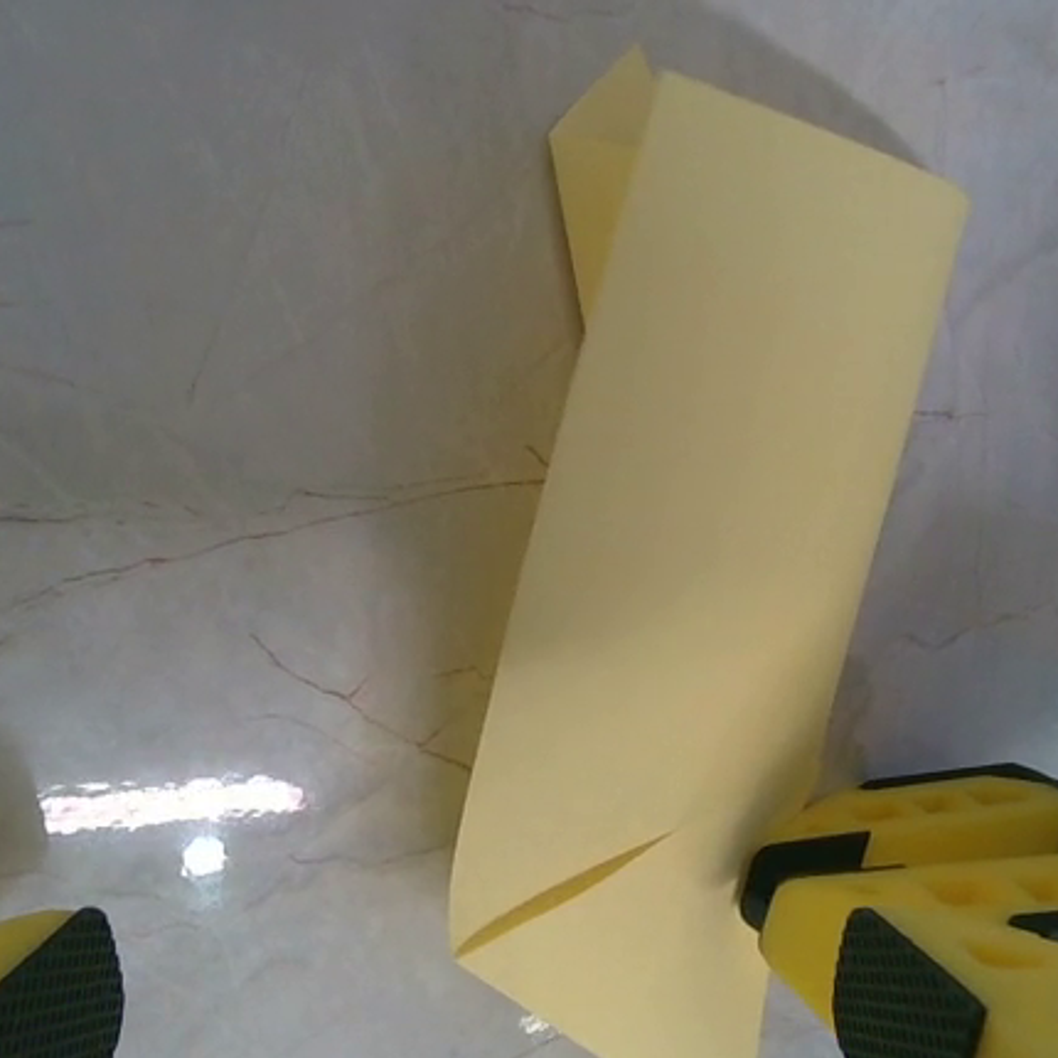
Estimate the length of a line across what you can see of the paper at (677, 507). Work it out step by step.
Actual size ≈ 14.0 cm
Endpoints: (552, 1022), (773, 113)
Size in the image = √((773 - 552)² + (1022 - 113)²) = 935 px
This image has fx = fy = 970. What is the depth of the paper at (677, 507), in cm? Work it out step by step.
Depth = focal length · actual size / size in the image = 970 · 14.0 / 935 = 14.5 cm
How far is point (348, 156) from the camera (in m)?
0.098
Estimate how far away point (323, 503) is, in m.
0.108
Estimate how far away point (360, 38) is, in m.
0.095
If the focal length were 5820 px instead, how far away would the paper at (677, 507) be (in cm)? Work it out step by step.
Depth = focal length · actual size / size in the image = 5820 · 14.0 / 935 = 87.1 cm
